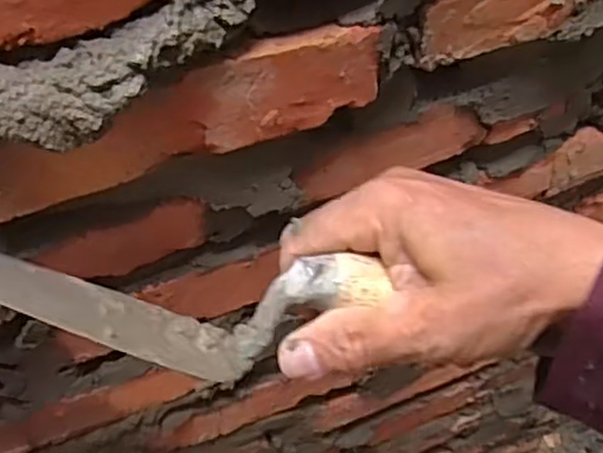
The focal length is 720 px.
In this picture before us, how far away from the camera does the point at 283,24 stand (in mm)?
298

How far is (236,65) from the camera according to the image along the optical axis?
29.5 cm

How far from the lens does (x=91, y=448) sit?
0.475 meters

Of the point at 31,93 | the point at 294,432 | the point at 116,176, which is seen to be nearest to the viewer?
the point at 31,93

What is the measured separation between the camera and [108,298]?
0.280 meters

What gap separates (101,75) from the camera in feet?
0.844

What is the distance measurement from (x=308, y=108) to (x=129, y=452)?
297 millimetres

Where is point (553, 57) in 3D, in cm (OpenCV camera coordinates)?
(13.5, -9.0, 37.4)

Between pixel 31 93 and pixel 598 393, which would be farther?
pixel 598 393

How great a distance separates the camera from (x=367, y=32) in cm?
30.8

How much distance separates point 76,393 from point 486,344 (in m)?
0.264

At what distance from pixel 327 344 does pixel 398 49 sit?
143mm

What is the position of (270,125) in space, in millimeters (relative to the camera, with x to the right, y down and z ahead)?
(-14, -47, 324)

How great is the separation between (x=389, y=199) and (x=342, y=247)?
0.087 ft

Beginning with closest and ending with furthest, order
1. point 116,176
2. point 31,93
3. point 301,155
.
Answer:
point 31,93 < point 116,176 < point 301,155

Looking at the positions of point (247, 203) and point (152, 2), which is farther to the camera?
point (247, 203)

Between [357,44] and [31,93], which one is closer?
[31,93]

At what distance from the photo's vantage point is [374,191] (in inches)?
11.11

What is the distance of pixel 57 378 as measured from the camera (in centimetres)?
41.9

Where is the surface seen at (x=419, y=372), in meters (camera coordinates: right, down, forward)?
(0.095, 0.115, 0.593)

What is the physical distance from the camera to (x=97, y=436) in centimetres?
46.8

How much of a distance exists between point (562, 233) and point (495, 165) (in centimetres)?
17.4
